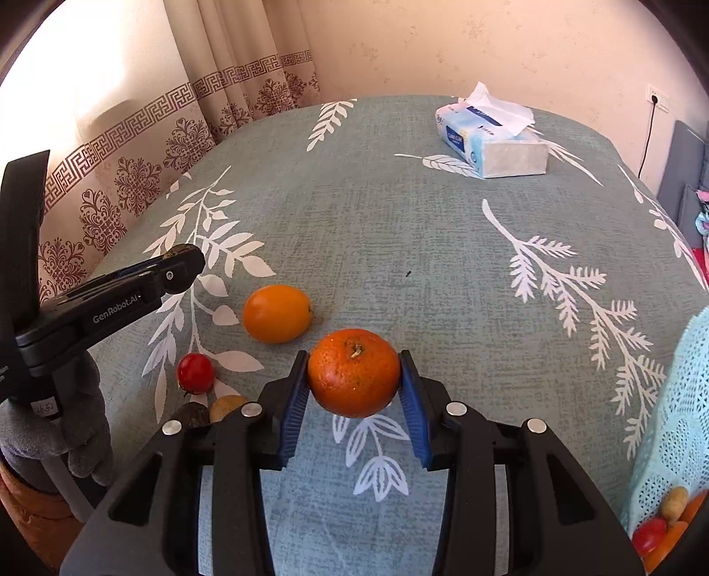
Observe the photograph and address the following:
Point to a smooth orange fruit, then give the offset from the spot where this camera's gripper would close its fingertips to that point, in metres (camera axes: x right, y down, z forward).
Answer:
(277,313), offset (-0.045, -0.023, 0.028)

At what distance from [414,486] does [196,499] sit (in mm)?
101

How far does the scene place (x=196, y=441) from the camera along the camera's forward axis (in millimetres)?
64

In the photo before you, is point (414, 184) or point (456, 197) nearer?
point (456, 197)

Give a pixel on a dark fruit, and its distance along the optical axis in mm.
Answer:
[193, 417], 121 mm

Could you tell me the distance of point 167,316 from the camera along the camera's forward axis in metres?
0.207

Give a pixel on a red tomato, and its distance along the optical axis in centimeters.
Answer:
(195, 372), 14.7 centimeters

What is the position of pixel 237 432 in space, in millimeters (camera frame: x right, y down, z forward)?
(-32, 40, 64)

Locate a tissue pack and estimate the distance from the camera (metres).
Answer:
(492, 138), 0.207 metres

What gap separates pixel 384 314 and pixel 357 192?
140mm

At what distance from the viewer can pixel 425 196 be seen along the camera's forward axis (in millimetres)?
235

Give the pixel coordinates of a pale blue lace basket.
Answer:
[674, 421]

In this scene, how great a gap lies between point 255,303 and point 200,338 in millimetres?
73

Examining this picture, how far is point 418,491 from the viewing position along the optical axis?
105mm

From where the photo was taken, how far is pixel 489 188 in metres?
0.226

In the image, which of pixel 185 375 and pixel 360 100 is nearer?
pixel 185 375

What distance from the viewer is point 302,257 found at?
0.716 feet

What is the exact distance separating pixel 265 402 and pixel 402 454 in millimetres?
80

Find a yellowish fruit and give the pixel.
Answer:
(226,406)

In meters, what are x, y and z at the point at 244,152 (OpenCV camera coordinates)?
(-0.182, -0.235, 0.396)

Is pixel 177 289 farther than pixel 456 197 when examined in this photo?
No

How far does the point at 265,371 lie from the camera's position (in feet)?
0.533

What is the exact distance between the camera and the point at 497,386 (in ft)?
0.422
